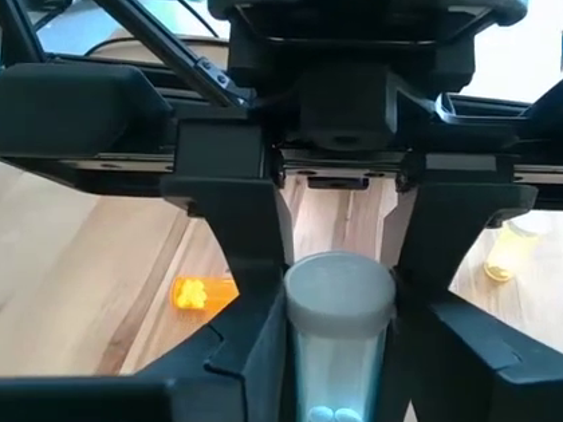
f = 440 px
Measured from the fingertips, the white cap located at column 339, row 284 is 1.0 centimeters away.
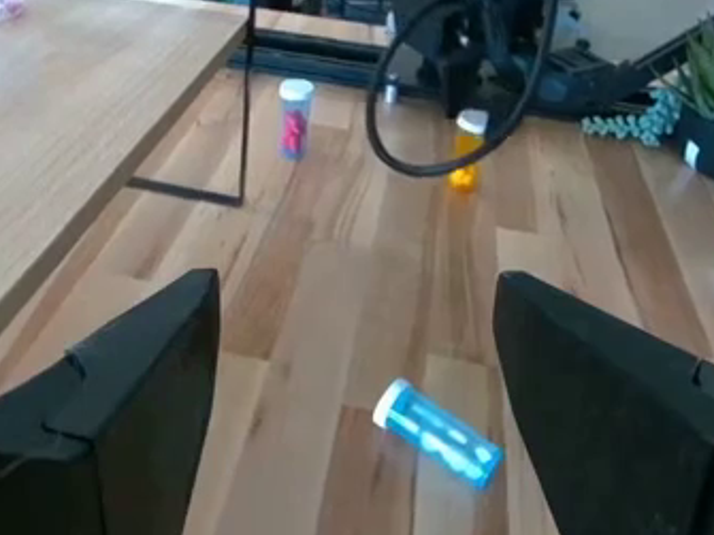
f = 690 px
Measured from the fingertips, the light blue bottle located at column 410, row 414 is 26.4 centimeters away.
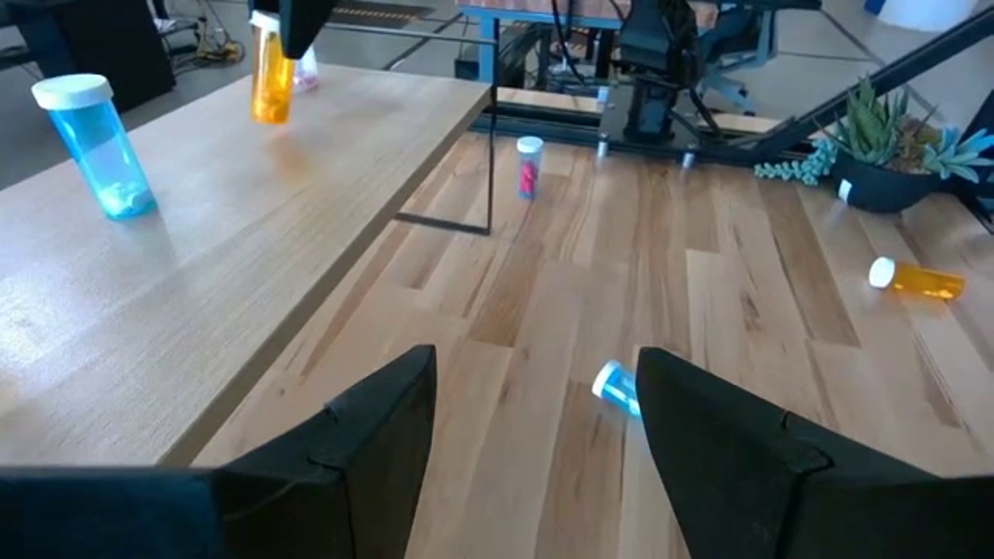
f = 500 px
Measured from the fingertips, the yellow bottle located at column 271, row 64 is 27.3 centimeters away.
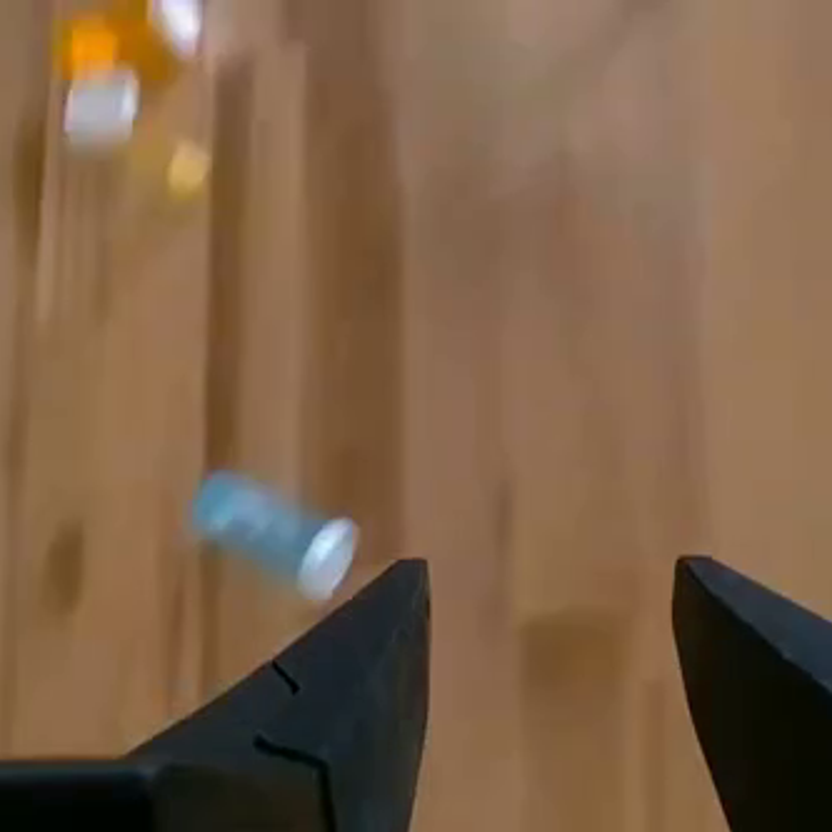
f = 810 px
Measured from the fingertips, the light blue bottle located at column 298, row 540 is 22.6 centimeters away.
